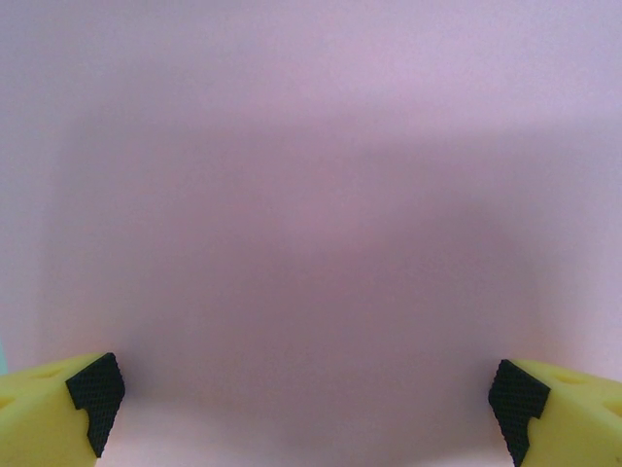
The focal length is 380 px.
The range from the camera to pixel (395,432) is 97 mm.
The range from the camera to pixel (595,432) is 63 mm.
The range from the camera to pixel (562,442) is 71 mm.
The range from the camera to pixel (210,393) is 98 mm.
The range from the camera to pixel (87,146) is 94 mm.
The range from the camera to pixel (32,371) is 80 mm.
